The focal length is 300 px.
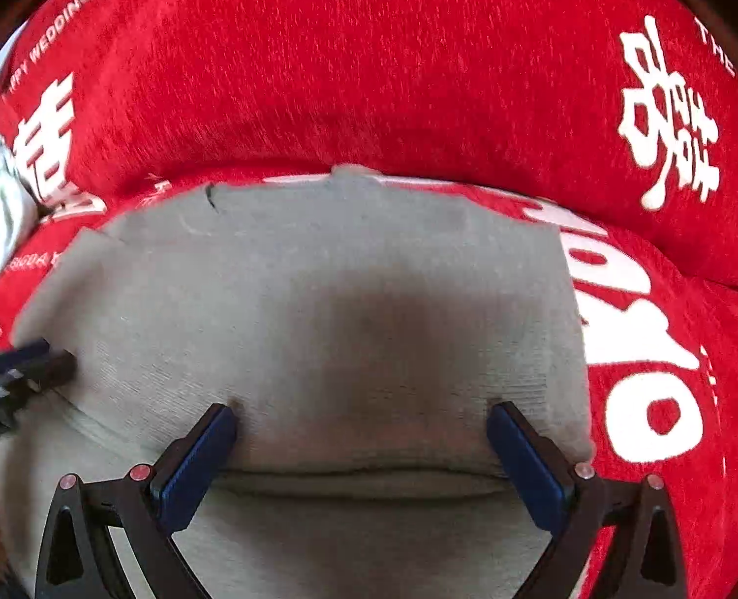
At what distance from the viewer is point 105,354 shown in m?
0.13

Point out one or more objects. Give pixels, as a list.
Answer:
- red cover (638, 371)

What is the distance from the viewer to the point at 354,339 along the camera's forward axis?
5.44 inches

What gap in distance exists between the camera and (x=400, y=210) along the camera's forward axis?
207mm

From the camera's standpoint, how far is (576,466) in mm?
61

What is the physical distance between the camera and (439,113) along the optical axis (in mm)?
190

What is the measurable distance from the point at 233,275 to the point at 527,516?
197 millimetres

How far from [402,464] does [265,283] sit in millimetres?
121

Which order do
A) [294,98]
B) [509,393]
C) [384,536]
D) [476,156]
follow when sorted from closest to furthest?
[384,536] < [509,393] < [294,98] < [476,156]

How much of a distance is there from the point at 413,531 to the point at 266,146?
11.54 inches

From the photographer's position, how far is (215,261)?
0.18 m

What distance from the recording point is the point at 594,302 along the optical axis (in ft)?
0.54

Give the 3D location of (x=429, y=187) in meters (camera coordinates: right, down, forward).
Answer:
(0.054, -0.101, 0.253)

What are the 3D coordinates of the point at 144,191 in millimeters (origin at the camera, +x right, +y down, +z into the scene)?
(-305, -156, 311)

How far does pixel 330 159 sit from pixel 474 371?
21.7 cm

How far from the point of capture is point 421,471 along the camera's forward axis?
9.6 cm

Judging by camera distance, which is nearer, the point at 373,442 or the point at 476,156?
the point at 373,442
